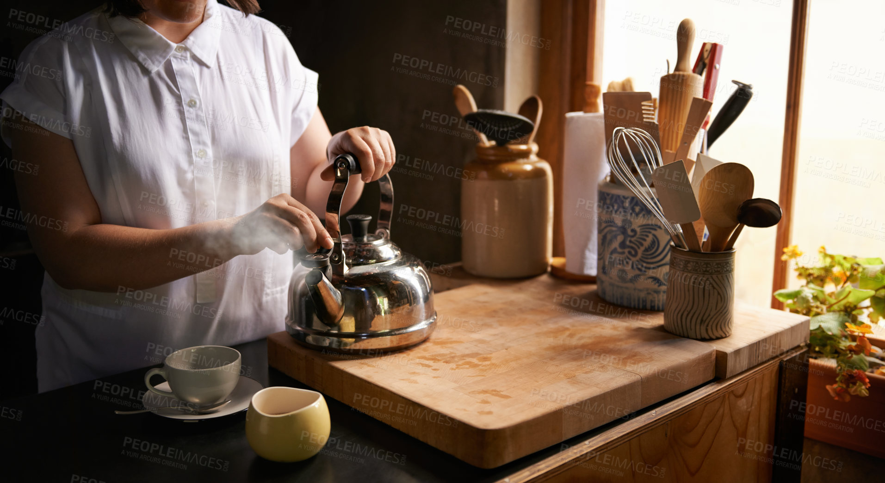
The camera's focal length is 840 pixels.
Which spans more at its longest, the blue and white patterned crock or the white saucer?
blue and white patterned crock

Measure the paper towel roll for me, longest side. In cm, please. Number only.
27.1

Looking at the stainless steel kettle, how wide is it (cm)? Number only.
24.3

Can the hand, opened 3.4 cm, get around the wire whisk?
no

Looking at the rolling pin, how wide is it (cm)? Number only.
5.6

Is the width of the blue and white patterned crock above 20 cm?
no

I need to know which of the wire whisk and the white saucer is farther from the camera.
wire whisk

